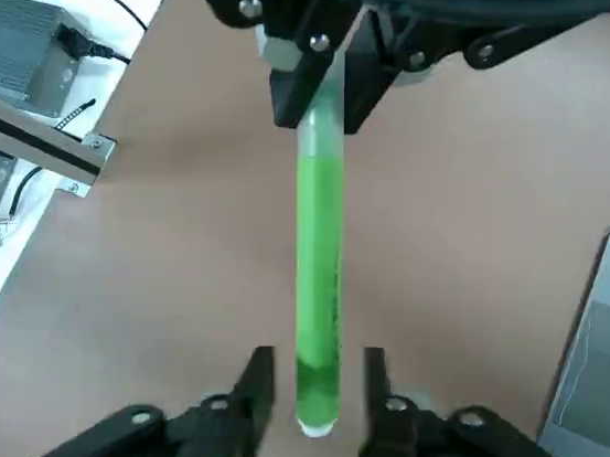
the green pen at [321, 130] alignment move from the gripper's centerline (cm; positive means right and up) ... [0, 9]
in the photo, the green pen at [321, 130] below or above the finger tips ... above
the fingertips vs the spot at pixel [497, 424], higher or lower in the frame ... higher
